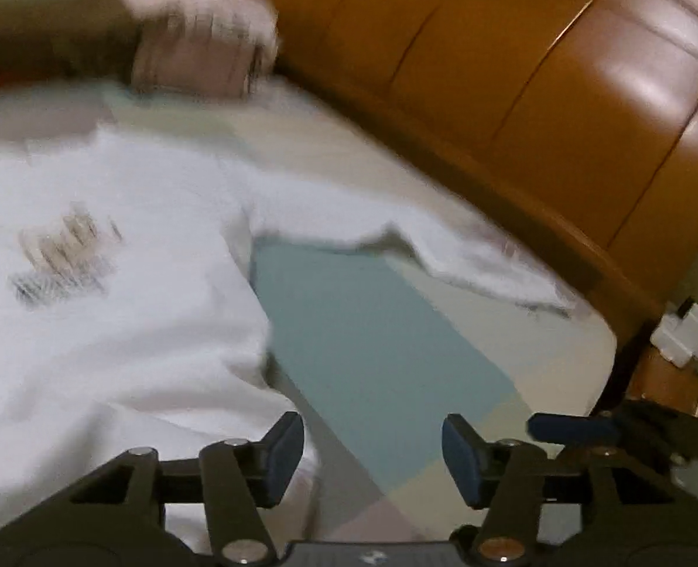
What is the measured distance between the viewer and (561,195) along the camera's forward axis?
0.611m

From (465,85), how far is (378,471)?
0.684m

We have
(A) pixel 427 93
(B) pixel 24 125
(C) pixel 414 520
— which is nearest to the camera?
(C) pixel 414 520

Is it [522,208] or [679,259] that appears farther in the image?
[522,208]

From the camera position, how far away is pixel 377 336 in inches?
13.31

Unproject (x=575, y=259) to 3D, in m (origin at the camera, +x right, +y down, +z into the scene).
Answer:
(0.340, -0.041, 0.595)

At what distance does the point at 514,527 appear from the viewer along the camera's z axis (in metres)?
0.060

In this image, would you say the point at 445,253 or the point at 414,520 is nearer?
the point at 414,520

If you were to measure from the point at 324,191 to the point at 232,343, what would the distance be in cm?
30.9

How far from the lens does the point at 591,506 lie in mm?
65

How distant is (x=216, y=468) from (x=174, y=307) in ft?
0.506

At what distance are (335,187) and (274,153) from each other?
0.127 metres

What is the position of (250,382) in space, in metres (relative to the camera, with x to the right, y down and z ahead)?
(-0.051, 0.050, 0.217)

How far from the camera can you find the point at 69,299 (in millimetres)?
217

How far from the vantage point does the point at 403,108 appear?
0.791 m

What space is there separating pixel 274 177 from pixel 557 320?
38.0cm

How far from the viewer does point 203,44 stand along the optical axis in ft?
2.033

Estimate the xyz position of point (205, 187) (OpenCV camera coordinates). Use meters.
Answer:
(-0.147, -0.099, 0.425)

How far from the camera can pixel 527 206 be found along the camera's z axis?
0.632 metres

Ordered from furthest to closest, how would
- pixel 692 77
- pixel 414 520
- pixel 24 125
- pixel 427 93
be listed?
pixel 427 93 → pixel 692 77 → pixel 24 125 → pixel 414 520

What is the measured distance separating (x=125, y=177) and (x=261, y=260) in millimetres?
167

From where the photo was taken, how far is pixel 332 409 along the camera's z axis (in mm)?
266

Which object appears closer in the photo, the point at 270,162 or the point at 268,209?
the point at 268,209
